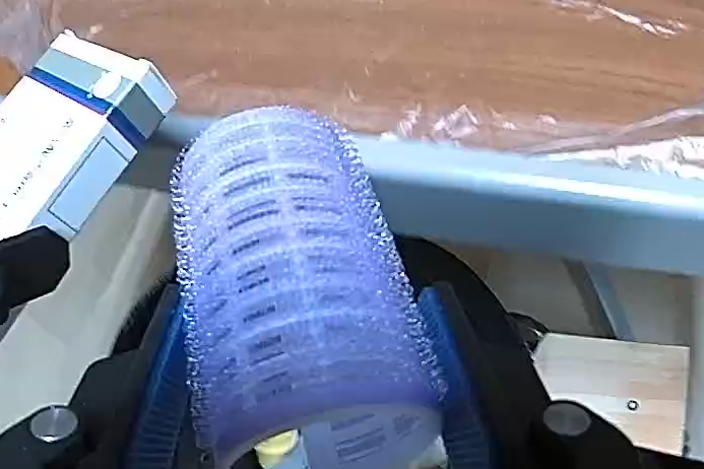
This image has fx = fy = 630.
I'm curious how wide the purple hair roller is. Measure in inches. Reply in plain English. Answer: Measured across, the purple hair roller comes to 1.6 inches.
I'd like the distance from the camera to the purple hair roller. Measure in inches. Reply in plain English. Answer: Seen from the camera, the purple hair roller lies at a depth of 3.9 inches.
